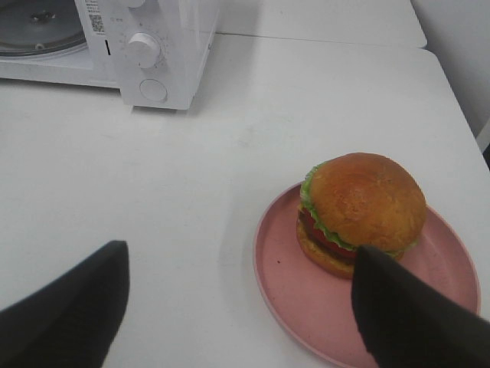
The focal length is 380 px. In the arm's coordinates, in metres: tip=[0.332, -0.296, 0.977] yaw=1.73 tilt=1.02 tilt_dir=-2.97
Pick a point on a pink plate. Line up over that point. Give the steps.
Pink plate: pixel (337, 307)
Spot straight below the gripper: below the picture
Error right in the picture ≈ 0.086 m
Error up in the picture ≈ 0.065 m
Picture right, in the arm's axes = (cos(yaw), sin(yaw)) = (cos(1.73), sin(1.73)) = (-0.159, 0.987)
Picture up, in the arm's axes = (-sin(yaw), cos(yaw)) = (-0.987, -0.159)
Move = error right · picture right + error up · picture up = 0.086 · (-0.159, 0.987) + 0.065 · (-0.987, -0.159) = (-0.078, 0.075) m
Goal = tip + move = (0.332, -0.296) + (-0.078, 0.075) = (0.254, -0.221) m
Distance to move = √((-0.078)² + 0.075²) = 0.108 m
Lined up before moving (within 0.02 m)? 0.108 ≥ 0.02, so no
